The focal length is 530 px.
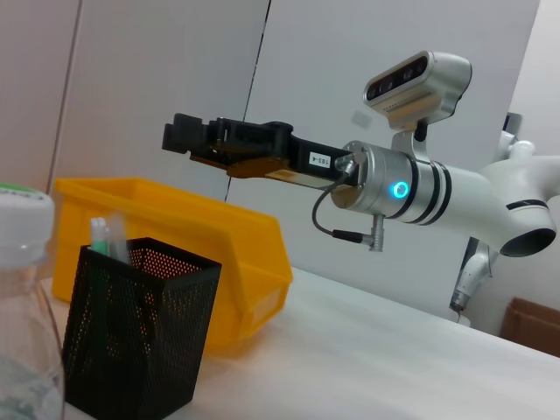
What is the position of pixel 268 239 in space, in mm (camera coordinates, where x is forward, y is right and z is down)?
(585, -7, 29)

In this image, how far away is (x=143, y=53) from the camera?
0.65 metres

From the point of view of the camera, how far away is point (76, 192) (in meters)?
0.50

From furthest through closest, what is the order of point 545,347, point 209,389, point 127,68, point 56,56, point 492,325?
point 492,325
point 545,347
point 127,68
point 56,56
point 209,389

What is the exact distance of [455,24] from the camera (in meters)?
0.79

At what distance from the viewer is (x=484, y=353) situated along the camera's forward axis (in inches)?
26.95

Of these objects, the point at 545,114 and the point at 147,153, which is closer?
the point at 147,153

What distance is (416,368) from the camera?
1.906 feet

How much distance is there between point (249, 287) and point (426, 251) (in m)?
0.36

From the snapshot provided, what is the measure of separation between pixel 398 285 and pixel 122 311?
23.28 inches

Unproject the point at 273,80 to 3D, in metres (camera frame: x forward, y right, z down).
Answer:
(0.905, -0.001, -0.223)

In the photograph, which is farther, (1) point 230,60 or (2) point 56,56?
(1) point 230,60

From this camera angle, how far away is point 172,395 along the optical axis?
37.8cm

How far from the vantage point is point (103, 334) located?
0.35 meters

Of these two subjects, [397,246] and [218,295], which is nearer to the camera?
[218,295]

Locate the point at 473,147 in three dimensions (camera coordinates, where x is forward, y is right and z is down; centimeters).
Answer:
(79.7, 29.6, -9.7)

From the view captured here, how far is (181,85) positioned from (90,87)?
172 mm

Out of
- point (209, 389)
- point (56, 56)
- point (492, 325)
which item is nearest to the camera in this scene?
point (209, 389)

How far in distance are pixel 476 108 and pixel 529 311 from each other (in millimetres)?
2131

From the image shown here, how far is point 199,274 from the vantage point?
14.32 inches

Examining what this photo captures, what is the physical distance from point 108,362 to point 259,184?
60.4cm

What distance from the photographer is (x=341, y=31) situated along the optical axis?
0.85m

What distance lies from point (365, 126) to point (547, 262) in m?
2.21
